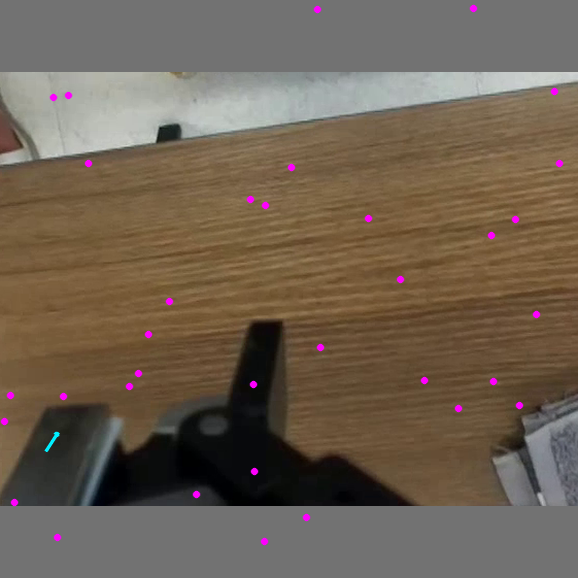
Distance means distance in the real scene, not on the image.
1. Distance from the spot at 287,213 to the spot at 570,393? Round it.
My estimate is 19 cm.
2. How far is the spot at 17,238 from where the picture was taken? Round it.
Somewhere near 44 cm.
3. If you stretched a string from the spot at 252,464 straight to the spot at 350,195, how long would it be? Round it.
32 cm or so.
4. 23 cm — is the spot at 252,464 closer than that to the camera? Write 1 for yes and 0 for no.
1
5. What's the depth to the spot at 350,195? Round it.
The camera is 42 cm from the spot at 350,195.
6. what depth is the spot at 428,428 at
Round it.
That's 44 cm.
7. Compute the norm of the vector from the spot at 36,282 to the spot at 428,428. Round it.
24 cm
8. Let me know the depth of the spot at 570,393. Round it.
It's about 43 cm away.
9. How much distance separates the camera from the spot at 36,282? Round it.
About 45 cm from the camera.
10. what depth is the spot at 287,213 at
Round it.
Close to 42 cm.
